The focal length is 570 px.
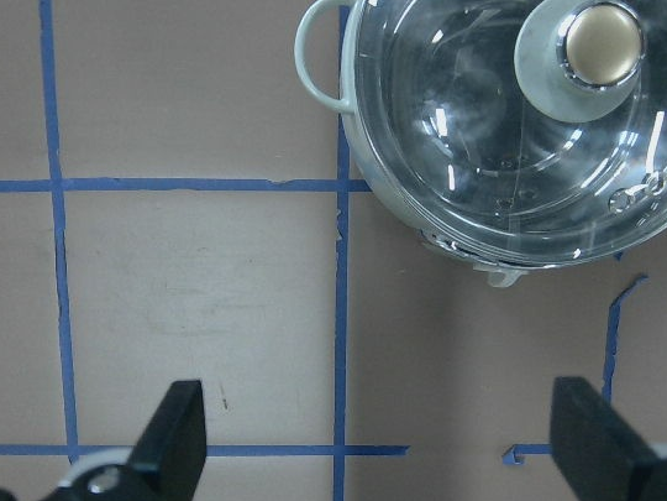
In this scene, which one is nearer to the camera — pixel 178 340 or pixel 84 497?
pixel 84 497

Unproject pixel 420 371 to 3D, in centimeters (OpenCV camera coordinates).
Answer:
(7.6, 10.6, 49.9)

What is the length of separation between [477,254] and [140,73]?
0.316m

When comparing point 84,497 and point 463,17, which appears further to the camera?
point 463,17

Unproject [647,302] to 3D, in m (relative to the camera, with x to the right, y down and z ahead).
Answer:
(0.274, 0.045, 0.499)

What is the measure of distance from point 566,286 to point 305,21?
311mm

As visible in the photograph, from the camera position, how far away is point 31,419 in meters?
0.496

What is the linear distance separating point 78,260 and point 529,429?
0.419 metres

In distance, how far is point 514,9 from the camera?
346 millimetres

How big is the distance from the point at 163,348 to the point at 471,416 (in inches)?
10.85

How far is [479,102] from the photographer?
1.157 ft

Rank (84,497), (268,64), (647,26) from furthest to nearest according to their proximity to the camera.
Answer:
(268,64)
(647,26)
(84,497)

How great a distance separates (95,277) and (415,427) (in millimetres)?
306

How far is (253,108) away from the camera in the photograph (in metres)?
0.481

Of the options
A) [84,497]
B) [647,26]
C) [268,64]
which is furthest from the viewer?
[268,64]

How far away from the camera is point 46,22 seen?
0.473 metres

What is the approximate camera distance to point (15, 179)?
1.578ft

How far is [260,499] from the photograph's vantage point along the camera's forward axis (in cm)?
50.5

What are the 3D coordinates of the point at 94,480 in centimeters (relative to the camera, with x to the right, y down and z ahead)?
(-4.2, 4.0, 10.0)

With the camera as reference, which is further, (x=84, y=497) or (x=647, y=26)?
(x=647, y=26)

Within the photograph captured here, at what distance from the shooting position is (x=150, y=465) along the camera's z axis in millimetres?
108

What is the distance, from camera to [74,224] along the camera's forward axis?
0.485m

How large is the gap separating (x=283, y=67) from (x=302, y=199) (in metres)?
0.111
